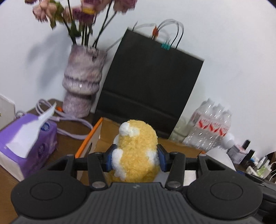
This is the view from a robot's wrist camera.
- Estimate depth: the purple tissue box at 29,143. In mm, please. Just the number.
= 137
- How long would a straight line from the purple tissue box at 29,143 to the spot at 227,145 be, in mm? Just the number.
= 699
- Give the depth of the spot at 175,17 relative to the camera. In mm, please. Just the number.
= 371
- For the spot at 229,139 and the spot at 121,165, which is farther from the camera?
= spot at 229,139
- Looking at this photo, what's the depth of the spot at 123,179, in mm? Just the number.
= 112
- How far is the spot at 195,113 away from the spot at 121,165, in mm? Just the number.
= 469
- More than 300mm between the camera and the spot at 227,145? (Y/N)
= Y
